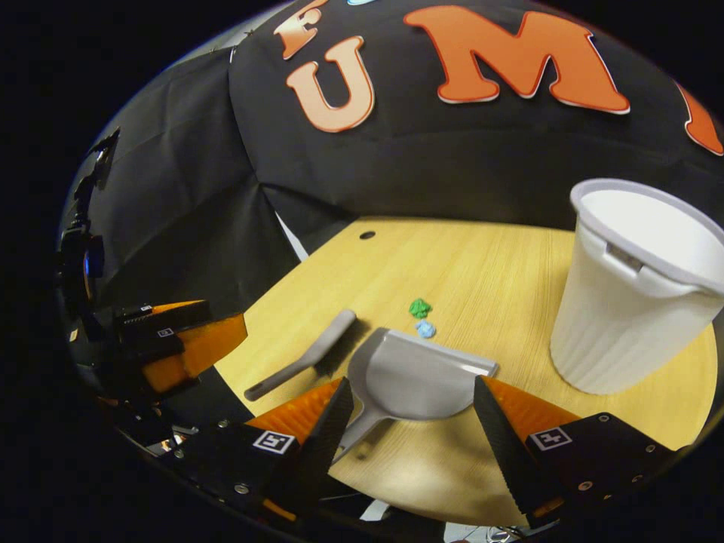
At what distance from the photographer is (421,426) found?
241mm

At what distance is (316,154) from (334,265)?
1.105ft

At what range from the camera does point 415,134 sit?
0.39 m

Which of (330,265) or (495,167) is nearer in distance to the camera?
(495,167)

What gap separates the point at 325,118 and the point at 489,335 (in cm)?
61.9

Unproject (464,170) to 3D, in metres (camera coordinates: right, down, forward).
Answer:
(0.193, -0.230, 0.409)

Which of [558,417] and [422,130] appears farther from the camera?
[422,130]

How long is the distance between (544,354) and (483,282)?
0.655 ft

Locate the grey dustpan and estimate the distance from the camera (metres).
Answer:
[410,377], 0.303 metres

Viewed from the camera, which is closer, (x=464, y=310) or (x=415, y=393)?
(x=415, y=393)

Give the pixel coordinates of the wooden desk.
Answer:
[493,256]

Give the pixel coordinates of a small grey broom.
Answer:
(308, 353)

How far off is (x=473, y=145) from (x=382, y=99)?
0.666 feet

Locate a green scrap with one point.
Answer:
(418, 308)

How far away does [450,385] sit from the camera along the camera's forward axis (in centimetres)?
27.2

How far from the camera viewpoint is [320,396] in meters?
0.12

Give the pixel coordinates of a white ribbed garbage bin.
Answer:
(636, 302)

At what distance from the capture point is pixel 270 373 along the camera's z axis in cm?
39.0

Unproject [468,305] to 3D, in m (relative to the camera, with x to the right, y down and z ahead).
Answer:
(0.188, 0.068, 0.394)

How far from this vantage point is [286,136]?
0.55 meters

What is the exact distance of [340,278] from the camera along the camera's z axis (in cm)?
57.2

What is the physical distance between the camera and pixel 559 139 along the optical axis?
9.44 inches
